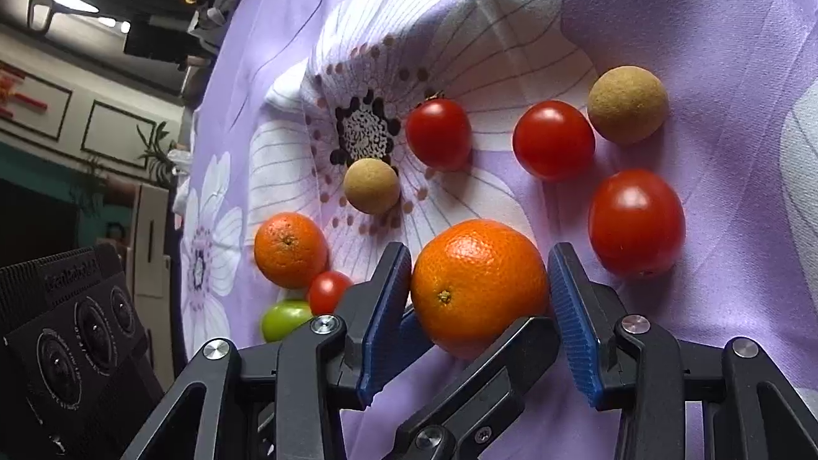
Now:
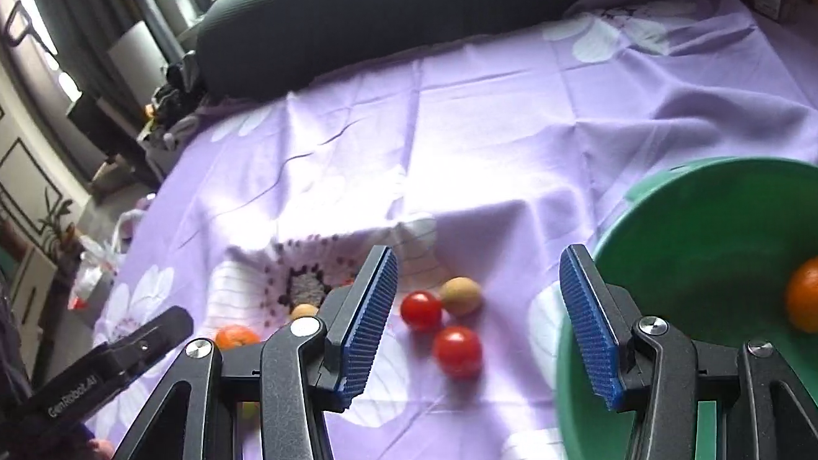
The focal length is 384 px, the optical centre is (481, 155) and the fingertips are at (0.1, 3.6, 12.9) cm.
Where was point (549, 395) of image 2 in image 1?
[814, 329]
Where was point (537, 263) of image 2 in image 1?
[776, 29]
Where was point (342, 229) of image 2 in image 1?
[399, 23]
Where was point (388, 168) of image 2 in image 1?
out of view
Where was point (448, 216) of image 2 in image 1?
out of view
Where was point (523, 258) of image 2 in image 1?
[741, 22]
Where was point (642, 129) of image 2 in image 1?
out of view
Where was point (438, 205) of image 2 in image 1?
out of view
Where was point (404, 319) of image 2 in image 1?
[523, 159]
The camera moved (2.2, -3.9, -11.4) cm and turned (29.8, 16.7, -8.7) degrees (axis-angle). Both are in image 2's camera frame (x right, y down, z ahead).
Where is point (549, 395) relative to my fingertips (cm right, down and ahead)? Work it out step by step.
In image 1: (814, 329)
Lens distortion: significant, but it mostly cancels in the depth
Without the rotation = (814, 329) rotated by (-29.8, -16.7, 8.7) degrees = (711, 655)
Shift in y = 655 − 395 = 260 px
Pixels from centre = 655 − 155 = 500 px
Depth = (focal length × move down − pixels from centre × move ahead) ÷ shift = (384 × (-3.9) − 500 × (-11.4)) ÷ 260 = (-1497.6 − (-5700)) ÷ 260 = 4202.4 ÷ 260 = 16.2 cm
Right of the camera ≈ 3.4 cm
Down from the camera ≈ 12.0 cm
From the fingertips = (right, down, depth) − fingertips = (3.4, 12.0, 16.2) − (0.1, 3.6, 12.9) = (3.3, 8.4, 3.3) cm
Between the fingers? no
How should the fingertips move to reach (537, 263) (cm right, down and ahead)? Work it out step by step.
In image 1: (776, 29)
Lens distortion: too large to triangulate
Depth by eye ≈ 21.3 cm
Right of the camera ≈ 3.3 cm
Down from the camera ≈ 6.2 cm
From the fingertips = (right, down, depth) − fingertips = (3.3, 6.2, 21.3) − (0.1, 3.6, 12.9) = (3.2, 2.6, 8.4) cm
Between the fingers? no
